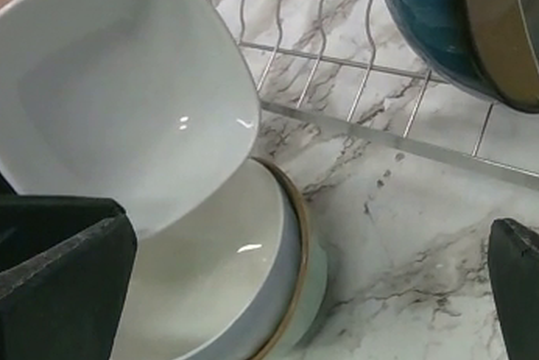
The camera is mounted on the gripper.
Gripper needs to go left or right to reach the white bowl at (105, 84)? left
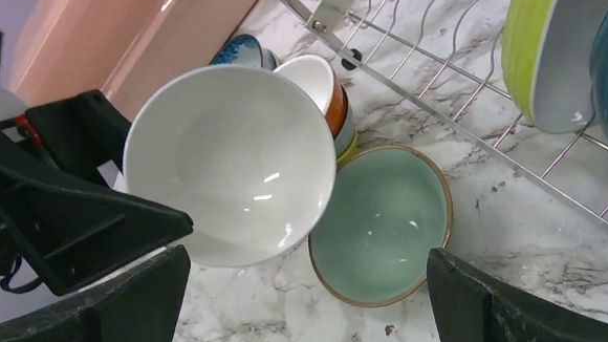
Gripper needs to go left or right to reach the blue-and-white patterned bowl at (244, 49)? left
